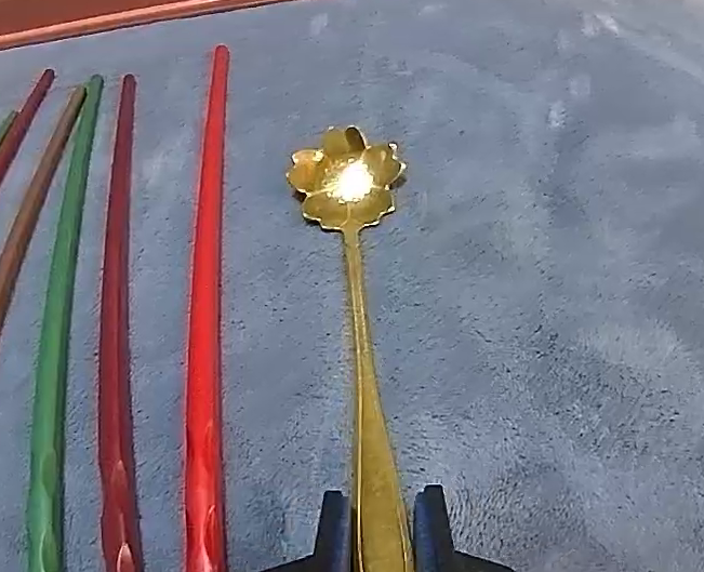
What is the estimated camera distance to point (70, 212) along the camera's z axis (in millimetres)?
165

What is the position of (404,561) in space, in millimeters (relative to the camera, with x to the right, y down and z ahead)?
(9, 46, 106)

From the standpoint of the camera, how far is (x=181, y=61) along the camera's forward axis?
20.5 centimetres

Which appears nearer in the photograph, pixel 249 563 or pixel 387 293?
pixel 249 563

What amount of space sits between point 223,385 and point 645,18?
0.186 meters

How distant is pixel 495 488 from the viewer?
0.373 feet

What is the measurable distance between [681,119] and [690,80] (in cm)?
2.3

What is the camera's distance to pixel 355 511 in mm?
113

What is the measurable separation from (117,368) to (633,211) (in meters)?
0.122

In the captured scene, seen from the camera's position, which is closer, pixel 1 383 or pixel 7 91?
pixel 1 383

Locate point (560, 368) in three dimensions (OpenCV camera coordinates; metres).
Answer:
(0.041, 0.016, 0.127)

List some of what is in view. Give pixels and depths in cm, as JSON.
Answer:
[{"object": "gold spoon", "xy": [366, 380], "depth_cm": 12.7}]

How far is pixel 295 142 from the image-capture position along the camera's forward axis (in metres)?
0.174

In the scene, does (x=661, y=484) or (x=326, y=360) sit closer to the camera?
(x=661, y=484)

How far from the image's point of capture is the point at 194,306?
0.141 meters

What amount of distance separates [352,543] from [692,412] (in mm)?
70

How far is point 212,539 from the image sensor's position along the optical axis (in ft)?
0.363

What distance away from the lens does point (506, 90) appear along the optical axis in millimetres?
181
